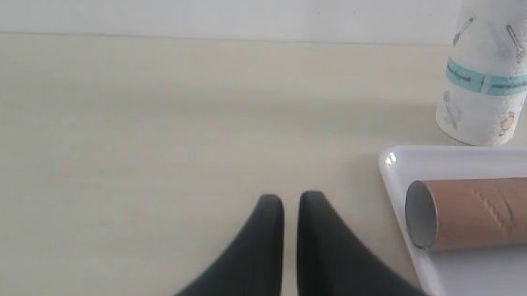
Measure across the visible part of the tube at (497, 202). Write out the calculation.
Real span ≈ 4.9 cm
Edges: (497, 178), (499, 245)
Span in the image = √((499 - 497)² + (245 - 178)²) = 67 px
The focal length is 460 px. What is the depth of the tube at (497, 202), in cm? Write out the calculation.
Distance = focal length · real span / span in the image = 460 · 4.9 / 67 = 33.6 cm
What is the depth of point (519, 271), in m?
0.337
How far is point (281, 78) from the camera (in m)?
0.586
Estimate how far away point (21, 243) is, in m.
0.344
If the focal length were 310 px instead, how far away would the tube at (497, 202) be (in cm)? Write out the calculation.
Distance = focal length · real span / span in the image = 310 · 4.9 / 67 = 22.7 cm
